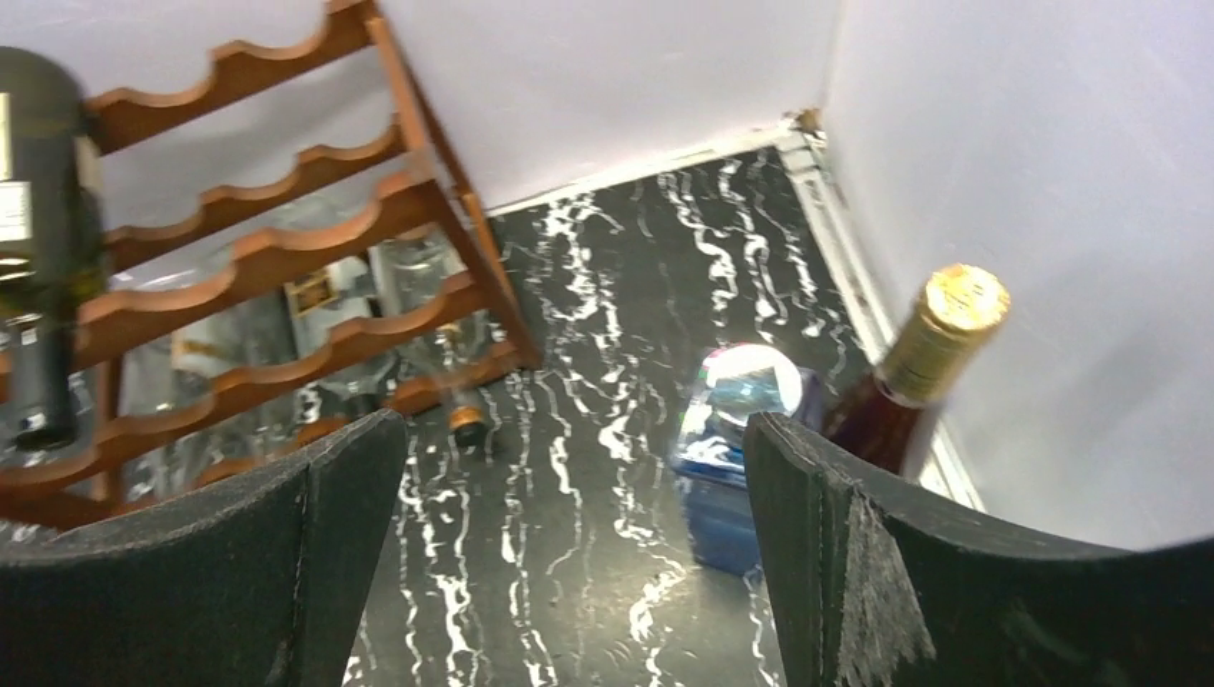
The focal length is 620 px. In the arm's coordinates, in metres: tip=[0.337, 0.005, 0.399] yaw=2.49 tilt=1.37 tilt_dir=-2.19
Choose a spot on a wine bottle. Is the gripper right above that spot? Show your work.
Wine bottle: pixel (52, 272)
Where the gripper would land: (683, 600)
Gap right in the image ≈ -0.350 m
Gap up in the image ≈ 0.167 m
Image right, in the arm's axes = (cos(yaw), sin(yaw)) = (cos(2.49), sin(2.49)) = (-0.795, 0.606)
Image up, in the arm's axes = (-sin(yaw), cos(yaw)) = (-0.606, -0.795)
Move = gap right · image right + gap up · image up = -0.350 · (-0.795, 0.606) + 0.167 · (-0.606, -0.795) = (0.177, -0.345) m
New position = tip + move = (0.337, 0.005) + (0.177, -0.345) = (0.514, -0.340) m
Length of the move = √(0.177² + (-0.345)²) = 0.388 m
Lined up (within 0.02 m)? 0.388 ≥ 0.02, so no
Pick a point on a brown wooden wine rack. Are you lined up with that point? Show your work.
Brown wooden wine rack: pixel (128, 318)
Where the gripper would land: (683, 600)
Gap right in the image ≈ -0.309 m
Gap up in the image ≈ 0.143 m
Image right, in the arm's axes = (cos(yaw), sin(yaw)) = (cos(2.49), sin(2.49)) = (-0.795, 0.606)
Image up, in the arm's axes = (-sin(yaw), cos(yaw)) = (-0.606, -0.795)
Move = gap right · image right + gap up · image up = -0.309 · (-0.795, 0.606) + 0.143 · (-0.606, -0.795) = (0.159, -0.301) m
New position = tip + move = (0.337, 0.005) + (0.159, -0.301) = (0.496, -0.296) m
Length of the move = √(0.159² + (-0.301)²) = 0.340 m
Lined up (within 0.02 m)? 0.340 ≥ 0.02, so no
